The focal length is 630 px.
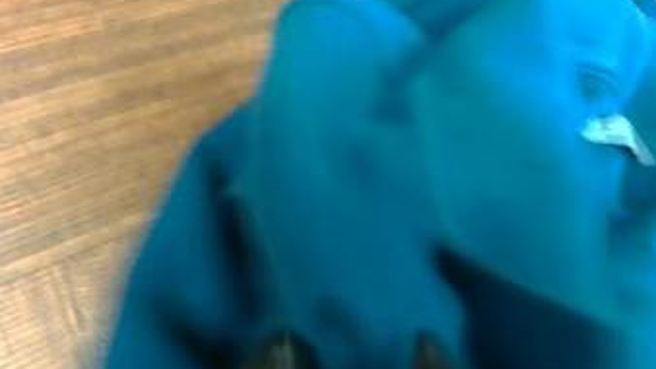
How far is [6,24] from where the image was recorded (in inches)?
7.34

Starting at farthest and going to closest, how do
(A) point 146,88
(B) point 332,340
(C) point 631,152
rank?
(C) point 631,152 → (A) point 146,88 → (B) point 332,340

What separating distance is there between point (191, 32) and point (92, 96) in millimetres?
37

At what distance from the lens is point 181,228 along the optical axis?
0.624 feet

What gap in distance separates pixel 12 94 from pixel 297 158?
8.5cm

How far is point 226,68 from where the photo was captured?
20.7 cm

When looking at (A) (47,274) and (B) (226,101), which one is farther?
(B) (226,101)

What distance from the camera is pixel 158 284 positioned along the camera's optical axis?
0.614 ft

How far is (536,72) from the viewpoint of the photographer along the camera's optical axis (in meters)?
0.215

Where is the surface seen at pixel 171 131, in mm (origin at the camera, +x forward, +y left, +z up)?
(198, 48, 17)

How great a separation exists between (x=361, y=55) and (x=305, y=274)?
2.88 inches

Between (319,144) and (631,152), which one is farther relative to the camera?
(631,152)

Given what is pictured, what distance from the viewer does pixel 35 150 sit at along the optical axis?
0.605 feet

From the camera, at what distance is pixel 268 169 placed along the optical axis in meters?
0.182

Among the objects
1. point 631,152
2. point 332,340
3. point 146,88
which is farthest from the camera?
point 631,152

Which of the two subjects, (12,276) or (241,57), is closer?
(12,276)

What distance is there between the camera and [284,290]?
18.0cm

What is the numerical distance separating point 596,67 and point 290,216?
0.134m

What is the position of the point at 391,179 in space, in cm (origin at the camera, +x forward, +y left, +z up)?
(19.1, -1.9, 0.2)

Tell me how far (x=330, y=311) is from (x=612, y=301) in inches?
3.61

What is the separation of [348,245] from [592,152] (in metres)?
0.105

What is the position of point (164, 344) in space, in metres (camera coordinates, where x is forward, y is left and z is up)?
(0.184, 0.046, -0.045)

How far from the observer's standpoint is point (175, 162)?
0.198 m
